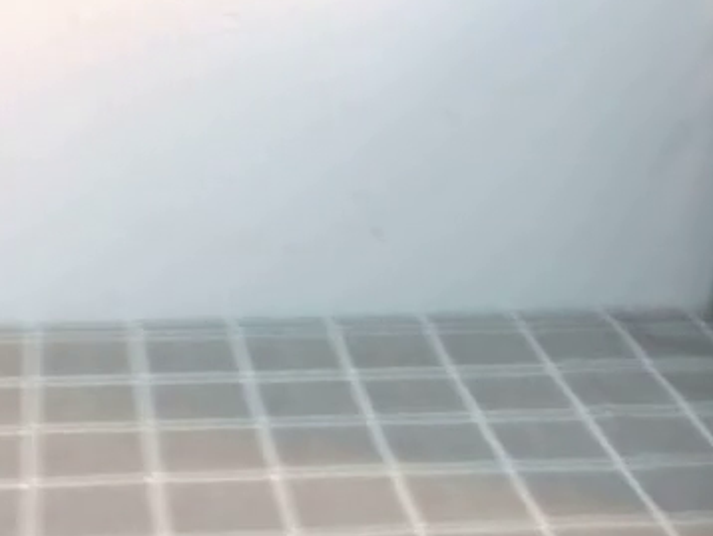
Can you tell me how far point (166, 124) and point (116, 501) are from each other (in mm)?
187

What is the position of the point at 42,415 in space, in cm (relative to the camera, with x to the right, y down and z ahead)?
(-14.0, 6.6, 52.6)

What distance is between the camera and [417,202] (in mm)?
615

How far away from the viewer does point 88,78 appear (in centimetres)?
54.9

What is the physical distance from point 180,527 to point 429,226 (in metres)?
0.23

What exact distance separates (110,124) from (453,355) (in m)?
0.20

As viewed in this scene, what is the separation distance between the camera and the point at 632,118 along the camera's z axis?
618 millimetres

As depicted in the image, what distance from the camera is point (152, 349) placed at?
23.24 inches

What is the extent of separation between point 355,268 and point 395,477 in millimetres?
149

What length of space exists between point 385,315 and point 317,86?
132mm

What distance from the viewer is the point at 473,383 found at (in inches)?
23.06

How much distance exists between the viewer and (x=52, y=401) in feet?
1.76

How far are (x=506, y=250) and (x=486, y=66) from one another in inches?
3.95

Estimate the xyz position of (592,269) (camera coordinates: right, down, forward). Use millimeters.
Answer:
(125, 2, 656)

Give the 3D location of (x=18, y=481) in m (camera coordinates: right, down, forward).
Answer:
(-0.138, 0.087, 0.479)

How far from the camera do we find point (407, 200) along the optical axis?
61.4 cm

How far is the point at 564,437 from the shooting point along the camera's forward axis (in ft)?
1.79

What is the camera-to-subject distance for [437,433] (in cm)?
54.1
